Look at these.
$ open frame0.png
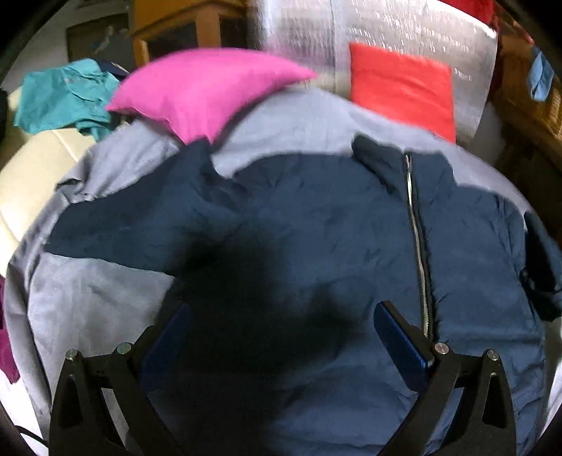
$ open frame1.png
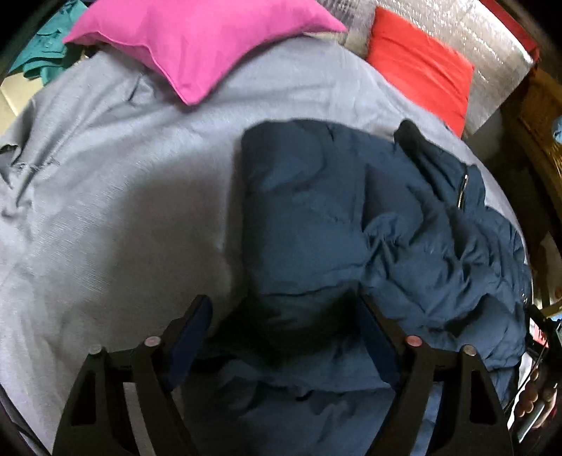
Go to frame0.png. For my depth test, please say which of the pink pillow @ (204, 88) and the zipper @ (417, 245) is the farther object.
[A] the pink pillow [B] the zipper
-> A
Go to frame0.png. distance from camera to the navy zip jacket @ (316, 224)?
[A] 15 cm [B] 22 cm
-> B
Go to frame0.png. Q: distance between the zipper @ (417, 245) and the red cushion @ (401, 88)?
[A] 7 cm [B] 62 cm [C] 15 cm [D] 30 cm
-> B
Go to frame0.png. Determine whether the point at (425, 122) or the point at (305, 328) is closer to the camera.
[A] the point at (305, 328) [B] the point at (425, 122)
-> A
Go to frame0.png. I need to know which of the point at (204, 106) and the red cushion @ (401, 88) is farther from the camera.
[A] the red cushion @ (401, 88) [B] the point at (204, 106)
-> A
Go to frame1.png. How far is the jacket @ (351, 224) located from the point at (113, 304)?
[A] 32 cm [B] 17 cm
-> B
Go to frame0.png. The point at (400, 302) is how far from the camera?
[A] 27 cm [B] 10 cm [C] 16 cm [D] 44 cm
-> C
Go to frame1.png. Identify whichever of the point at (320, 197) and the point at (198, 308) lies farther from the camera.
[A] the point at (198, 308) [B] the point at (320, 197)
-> B
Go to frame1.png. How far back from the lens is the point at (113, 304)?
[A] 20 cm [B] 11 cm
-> B
